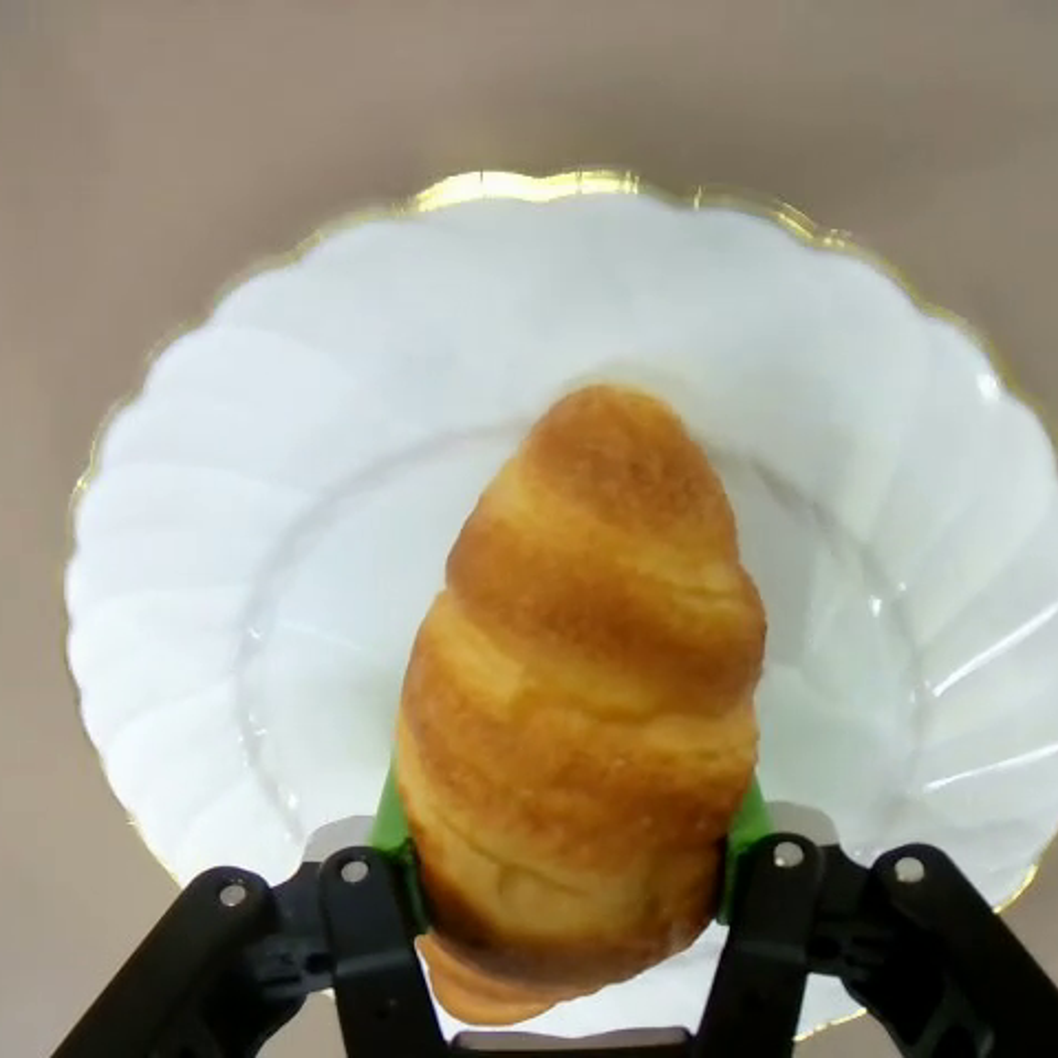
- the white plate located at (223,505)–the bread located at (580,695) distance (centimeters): 7
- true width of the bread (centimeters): 6
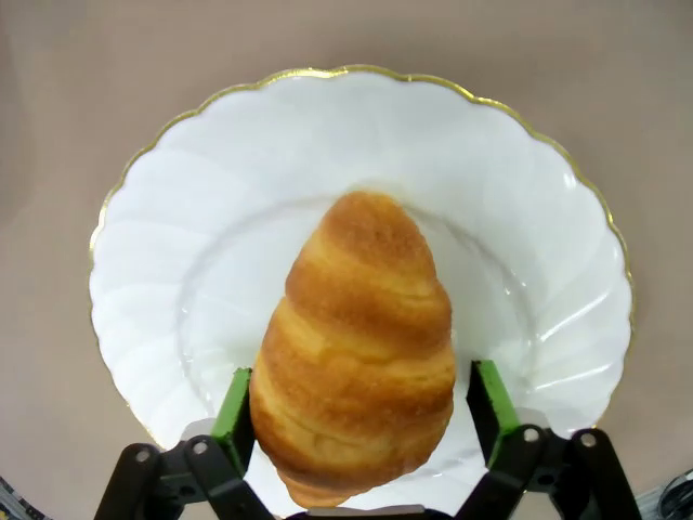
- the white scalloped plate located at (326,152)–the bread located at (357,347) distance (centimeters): 5
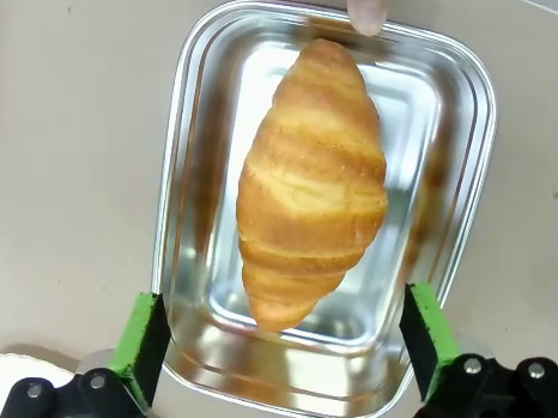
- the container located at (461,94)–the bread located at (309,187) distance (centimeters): 8
